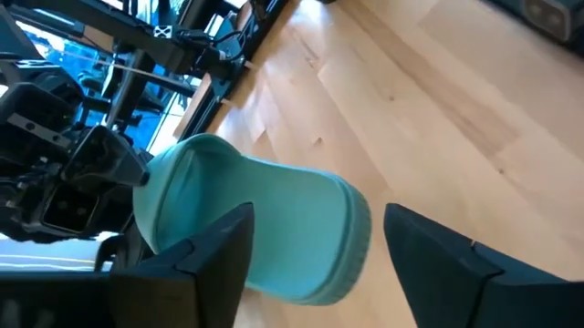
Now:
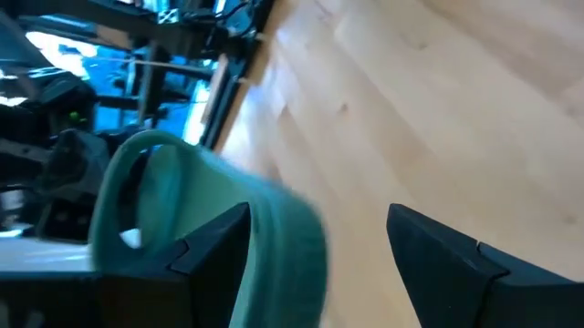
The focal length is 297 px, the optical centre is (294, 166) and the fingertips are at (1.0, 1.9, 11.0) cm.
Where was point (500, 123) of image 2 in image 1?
[448, 172]
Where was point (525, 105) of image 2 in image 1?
[468, 160]
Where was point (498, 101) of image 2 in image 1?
[448, 154]
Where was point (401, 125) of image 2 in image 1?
[368, 163]
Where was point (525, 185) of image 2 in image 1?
[464, 227]
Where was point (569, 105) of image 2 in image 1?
[502, 165]
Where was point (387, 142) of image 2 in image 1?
[354, 177]
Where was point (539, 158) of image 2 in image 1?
[477, 205]
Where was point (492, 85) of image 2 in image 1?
[444, 139]
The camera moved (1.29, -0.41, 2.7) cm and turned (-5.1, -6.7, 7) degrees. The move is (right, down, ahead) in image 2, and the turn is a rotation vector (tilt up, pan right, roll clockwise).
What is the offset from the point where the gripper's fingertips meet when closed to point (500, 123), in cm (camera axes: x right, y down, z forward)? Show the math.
Same point in image 1: (448, 172)
Lens distortion: small
With the camera's turn undone = (448, 172) rotated by (5.1, 6.7, -7) degrees = (494, 122)
Parallax in x = 494 - 500 = -6 px, too small to triangulate
Estimated depth ≈ 24.1 cm
Right of the camera ≈ 17.0 cm
Down from the camera ≈ -3.6 cm
From the fingertips = (right, down, depth) - fingertips = (17.0, -3.6, 24.1) - (1.0, 1.9, 11.0) = (16.0, -5.5, 13.1) cm
Between the fingers? no
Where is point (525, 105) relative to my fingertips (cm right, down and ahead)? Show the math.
Same point in image 1: (468, 160)
Lens distortion: small
With the camera's turn undone = (468, 160) rotated by (5.1, 6.7, -7) degrees = (516, 106)
Parallax in x = 516 - 525 = -9 px, too small to triangulate
Estimated depth ≈ 22.8 cm
Right of the camera ≈ 18.0 cm
Down from the camera ≈ -4.8 cm
From the fingertips = (right, down, depth) - fingertips = (18.0, -4.8, 22.8) - (1.0, 1.9, 11.0) = (17.0, -6.7, 11.8) cm
Between the fingers? no
